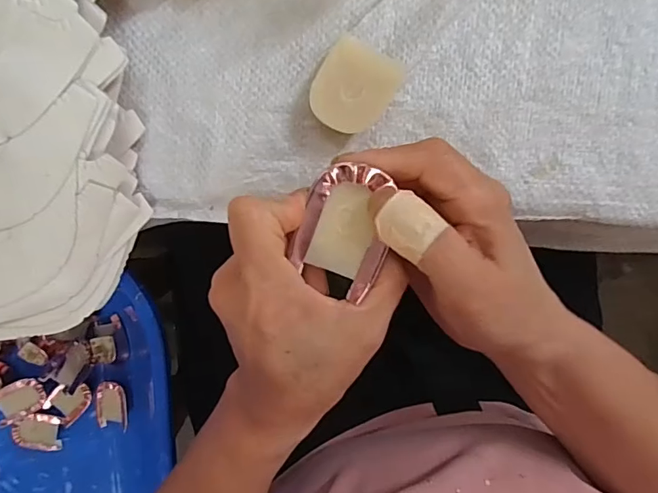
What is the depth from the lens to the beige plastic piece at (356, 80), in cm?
25.8
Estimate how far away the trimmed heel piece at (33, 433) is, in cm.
55.0
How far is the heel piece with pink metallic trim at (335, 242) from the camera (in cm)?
20.7
